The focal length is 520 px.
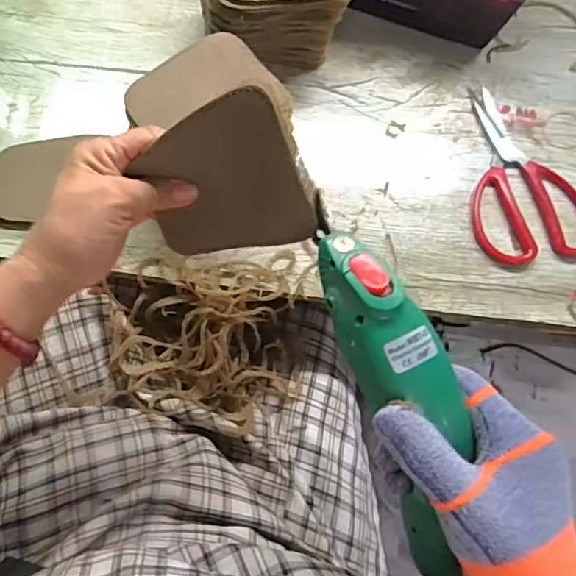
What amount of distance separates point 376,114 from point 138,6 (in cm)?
27.9

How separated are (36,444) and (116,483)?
2.93 inches

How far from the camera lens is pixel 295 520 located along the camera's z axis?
1.508ft

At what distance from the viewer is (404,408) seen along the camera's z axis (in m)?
0.263

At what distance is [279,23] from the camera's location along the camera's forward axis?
0.472m

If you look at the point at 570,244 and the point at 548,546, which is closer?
the point at 548,546

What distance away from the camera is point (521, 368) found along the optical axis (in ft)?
3.580

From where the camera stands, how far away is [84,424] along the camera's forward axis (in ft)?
1.431

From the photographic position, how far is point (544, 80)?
1.982ft

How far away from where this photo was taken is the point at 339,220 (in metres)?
0.504

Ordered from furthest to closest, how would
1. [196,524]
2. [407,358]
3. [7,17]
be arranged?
1. [7,17]
2. [196,524]
3. [407,358]

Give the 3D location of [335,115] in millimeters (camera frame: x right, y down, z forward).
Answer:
(41, -178, 542)

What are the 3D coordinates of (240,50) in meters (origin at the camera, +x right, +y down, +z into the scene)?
(-0.045, -0.204, 0.434)

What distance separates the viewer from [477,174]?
21.64 inches

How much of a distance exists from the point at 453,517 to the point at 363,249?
13.0cm

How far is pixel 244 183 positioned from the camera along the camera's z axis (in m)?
0.298

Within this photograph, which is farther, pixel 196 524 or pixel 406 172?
pixel 406 172

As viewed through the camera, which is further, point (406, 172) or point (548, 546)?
point (406, 172)

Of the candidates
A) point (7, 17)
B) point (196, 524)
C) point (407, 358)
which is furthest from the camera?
point (7, 17)

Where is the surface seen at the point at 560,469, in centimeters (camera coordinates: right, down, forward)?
(11.9, 8.2, 27.4)

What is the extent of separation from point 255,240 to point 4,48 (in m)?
0.384

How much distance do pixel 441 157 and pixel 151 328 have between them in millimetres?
335

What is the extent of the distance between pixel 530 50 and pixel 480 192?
7.69 inches
